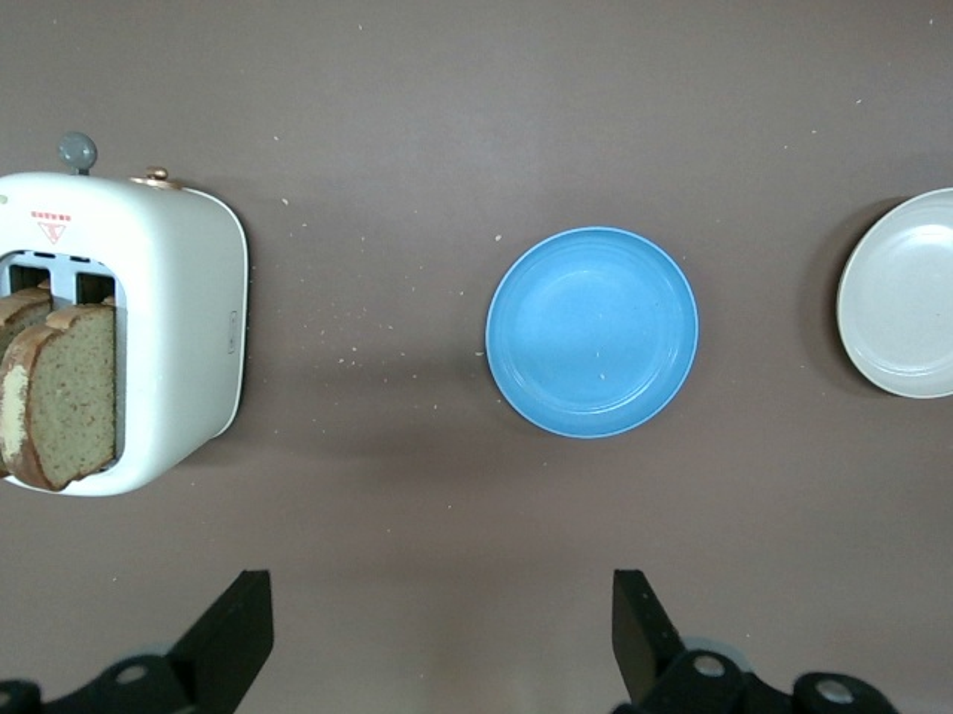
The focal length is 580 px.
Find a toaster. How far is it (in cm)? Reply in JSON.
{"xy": [151, 241], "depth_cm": 37.8}
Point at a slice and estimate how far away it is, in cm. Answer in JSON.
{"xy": [57, 371], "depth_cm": 33.6}
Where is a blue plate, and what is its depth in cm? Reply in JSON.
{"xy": [593, 313], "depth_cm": 55.2}
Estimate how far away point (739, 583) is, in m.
0.626
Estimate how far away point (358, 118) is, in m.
0.512
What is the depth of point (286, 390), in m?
0.562
